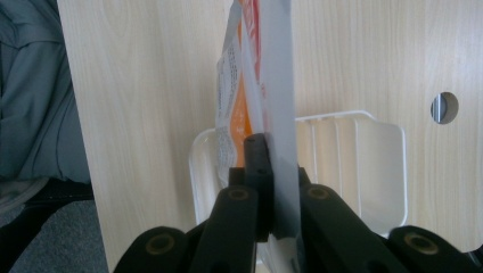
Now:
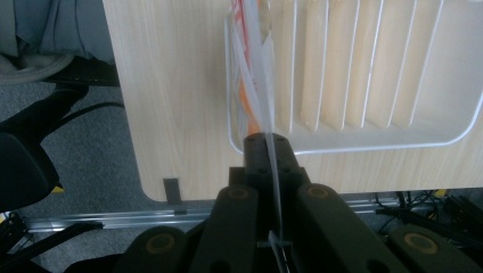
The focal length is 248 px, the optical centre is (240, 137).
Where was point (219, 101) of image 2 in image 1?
[191, 213]
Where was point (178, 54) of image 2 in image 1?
[151, 177]
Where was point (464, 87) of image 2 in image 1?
[390, 183]
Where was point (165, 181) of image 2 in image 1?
out of view
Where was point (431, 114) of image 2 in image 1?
[374, 205]
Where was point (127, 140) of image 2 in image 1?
[99, 242]
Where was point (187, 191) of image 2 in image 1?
out of view
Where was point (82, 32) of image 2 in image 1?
[61, 160]
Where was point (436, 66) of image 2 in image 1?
[367, 165]
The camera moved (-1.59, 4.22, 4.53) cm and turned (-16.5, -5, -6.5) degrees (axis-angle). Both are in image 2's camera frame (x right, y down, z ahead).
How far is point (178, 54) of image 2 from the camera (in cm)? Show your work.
Same point in image 1: (151, 177)
Lens distortion: small
Corrected for the turn = (151, 177) rotated by (16.5, 5, 6.5) degrees = (175, 96)
Shift in y = 96 - 54 = 42 px
Pixels from centre = 96 - 137 = -41 px
Depth = (focal length × move down - pixels from centre × move ahead) / shift = (248 × 4.22 - (-41) × 4.53) / 42 = (1046.56 - (-185.73)) / 42 = 1232.29 / 42 = 29.3 cm
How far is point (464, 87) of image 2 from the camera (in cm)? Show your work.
Same point in image 1: (390, 183)
Lens distortion: small
Corrected for the turn = (390, 183) rotated by (16.5, 5, 6.5) degrees = (415, 130)
Shift in x = 415 - 464 = -49 px
Pixels from centre = 415 - 240 = 175 px
Depth = (focal length × move right - pixels from centre × move ahead) / shift = (248 × (-1.59) - 175 × 4.53) / (-49) = (-394.32 - 792.75) / (-49) = -1187.07 / (-49) = 24.2 cm
